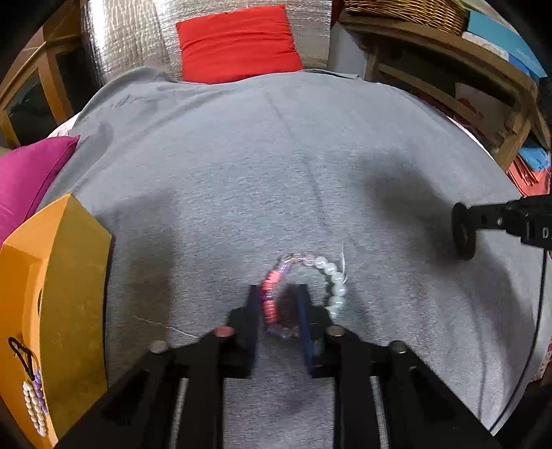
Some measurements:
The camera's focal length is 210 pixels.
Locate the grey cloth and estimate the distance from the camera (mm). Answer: (276, 172), 186 millimeters
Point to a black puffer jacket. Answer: This image doesn't seem to have a black puffer jacket in it.
